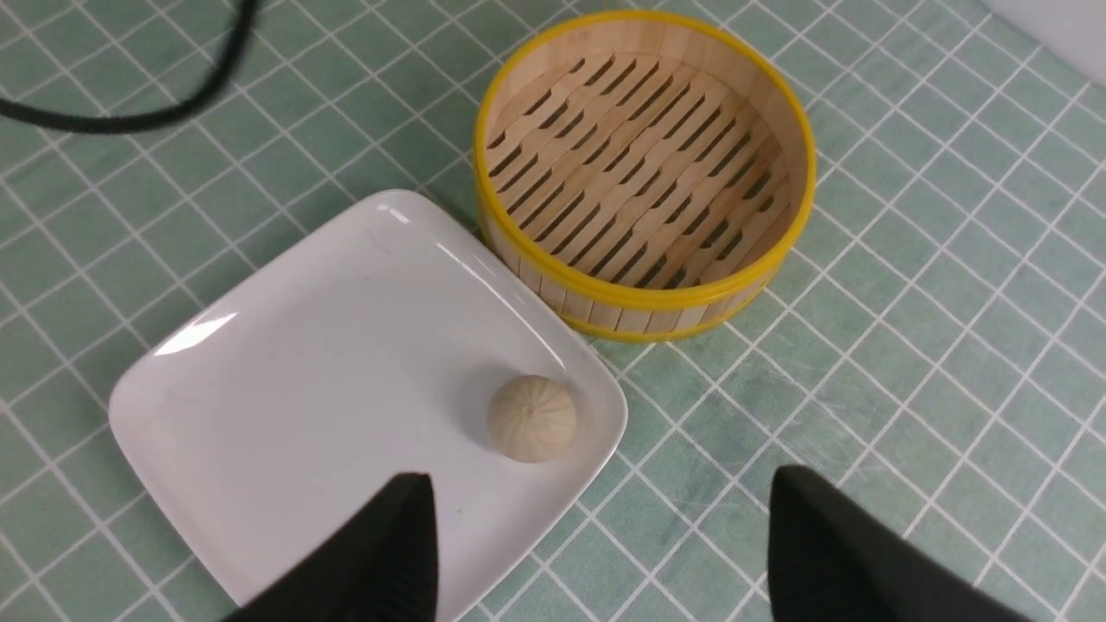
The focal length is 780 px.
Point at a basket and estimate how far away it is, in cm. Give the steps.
Pixel: (643, 149)
Endpoints: (518, 50), (764, 285)
Size in the image = √((764 - 518)² + (285 - 50)²) = 340 px
True size ≈ 22.8 cm
Distance from the camera = focal length · true size / size in the image = 780 · 22.8 / 340 = 52.3 cm
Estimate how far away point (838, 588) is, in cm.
9.2
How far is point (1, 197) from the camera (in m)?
0.526
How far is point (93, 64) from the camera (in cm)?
57.6
